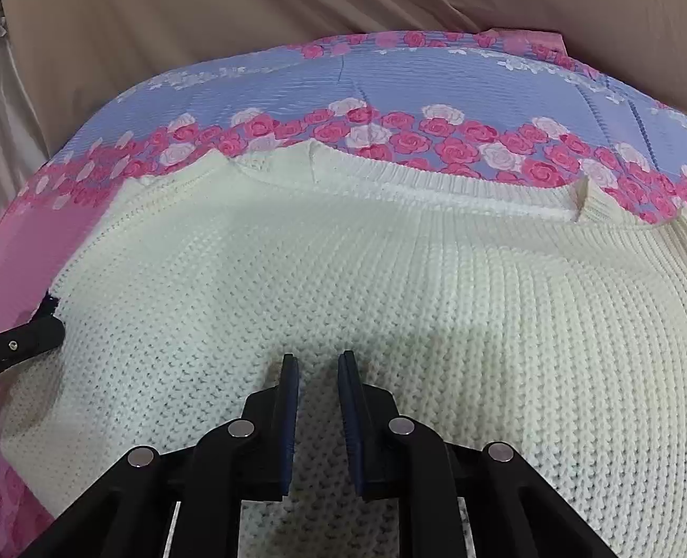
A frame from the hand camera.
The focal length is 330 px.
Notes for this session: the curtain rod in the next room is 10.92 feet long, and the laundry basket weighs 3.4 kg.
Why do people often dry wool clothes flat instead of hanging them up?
Drying them flat helps keep the wet, heavy wool from stretching out of shape.
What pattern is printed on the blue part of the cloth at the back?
It has a printed pattern of roses and other flowers, mostly in pink and white.
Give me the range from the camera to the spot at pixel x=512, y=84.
0.265m.
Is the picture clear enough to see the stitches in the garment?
Yes, the image is clear enough that the individual stitches can be seen across much of the garment.
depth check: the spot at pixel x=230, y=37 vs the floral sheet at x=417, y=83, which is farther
The spot at pixel x=230, y=37.
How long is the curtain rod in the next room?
The curtain rod in the next room is 10.92 feet long, according to the notes.
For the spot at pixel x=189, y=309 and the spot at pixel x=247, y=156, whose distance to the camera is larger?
The spot at pixel x=247, y=156.
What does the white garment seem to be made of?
It seems to be made of a knitted yarn.
